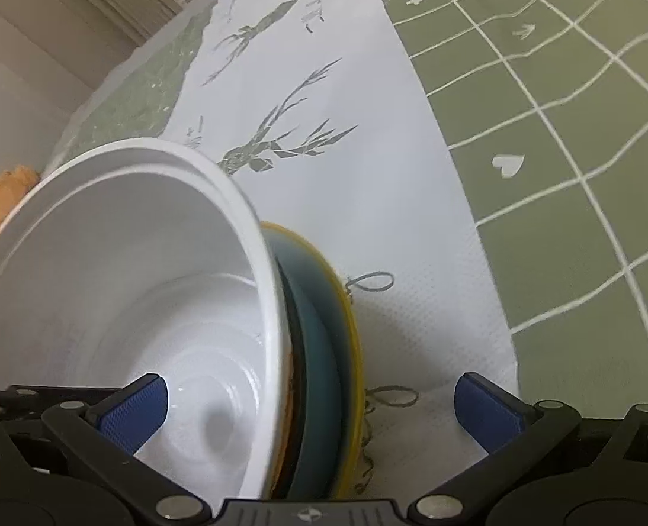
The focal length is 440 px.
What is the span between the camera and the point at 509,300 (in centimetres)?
14.4

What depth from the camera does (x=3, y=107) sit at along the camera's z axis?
130.3cm

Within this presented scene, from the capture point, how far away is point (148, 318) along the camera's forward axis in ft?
0.478

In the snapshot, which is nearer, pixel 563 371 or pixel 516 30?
pixel 563 371

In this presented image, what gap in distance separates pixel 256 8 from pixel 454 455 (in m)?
0.624

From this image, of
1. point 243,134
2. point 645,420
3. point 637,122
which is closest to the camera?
point 645,420

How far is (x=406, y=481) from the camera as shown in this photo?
0.431 ft

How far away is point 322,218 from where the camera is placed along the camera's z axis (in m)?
0.227

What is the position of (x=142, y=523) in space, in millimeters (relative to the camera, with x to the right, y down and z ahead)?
(-26, 38, 51)

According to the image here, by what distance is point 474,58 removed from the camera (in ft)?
0.724

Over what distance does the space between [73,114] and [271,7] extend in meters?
1.354

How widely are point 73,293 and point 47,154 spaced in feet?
5.604

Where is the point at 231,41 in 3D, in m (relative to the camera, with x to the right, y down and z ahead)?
(-0.124, -0.302, 0.538)

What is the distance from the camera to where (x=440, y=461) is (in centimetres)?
12.8

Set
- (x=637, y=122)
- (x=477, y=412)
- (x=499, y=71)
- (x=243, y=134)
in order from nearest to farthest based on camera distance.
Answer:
(x=477, y=412)
(x=637, y=122)
(x=499, y=71)
(x=243, y=134)

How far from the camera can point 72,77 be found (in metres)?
1.628

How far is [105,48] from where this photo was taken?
1.844m

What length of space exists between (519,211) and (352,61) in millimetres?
194

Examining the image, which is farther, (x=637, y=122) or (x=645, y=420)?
(x=637, y=122)

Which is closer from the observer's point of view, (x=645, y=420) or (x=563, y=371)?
(x=645, y=420)

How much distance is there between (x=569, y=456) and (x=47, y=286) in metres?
0.158

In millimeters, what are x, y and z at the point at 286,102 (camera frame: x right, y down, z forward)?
(-28, -124, 324)

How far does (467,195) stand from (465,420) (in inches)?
3.83
